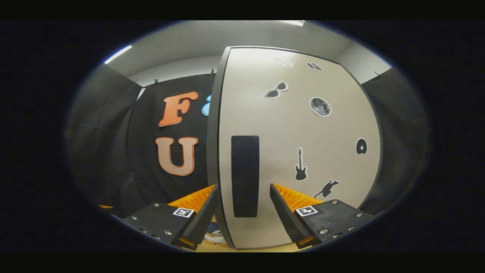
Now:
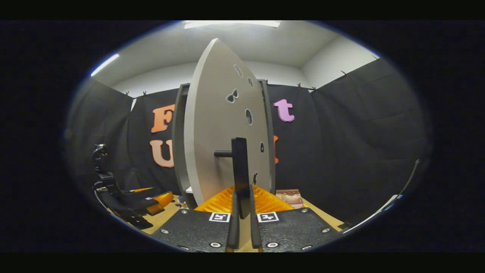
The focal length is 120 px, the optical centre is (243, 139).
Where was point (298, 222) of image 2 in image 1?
on the gripper
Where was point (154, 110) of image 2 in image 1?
[165, 99]
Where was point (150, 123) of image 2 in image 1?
[159, 114]
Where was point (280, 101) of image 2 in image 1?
hidden
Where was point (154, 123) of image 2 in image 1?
[163, 115]
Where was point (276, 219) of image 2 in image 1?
on the gripper
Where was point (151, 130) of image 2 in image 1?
[159, 124]
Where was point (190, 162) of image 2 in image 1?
moved
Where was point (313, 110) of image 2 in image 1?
hidden
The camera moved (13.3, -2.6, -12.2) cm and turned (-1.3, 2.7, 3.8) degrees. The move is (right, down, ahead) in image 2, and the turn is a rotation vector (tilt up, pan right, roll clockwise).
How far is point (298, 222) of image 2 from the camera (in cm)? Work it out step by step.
In image 1: it moves with the camera, so can't triangulate
Depth by eye ≈ 5.5 cm
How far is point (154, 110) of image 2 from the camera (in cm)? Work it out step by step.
In image 1: (165, 99)
Lens distortion: too large to triangulate
Depth by eye ≈ 80.3 cm
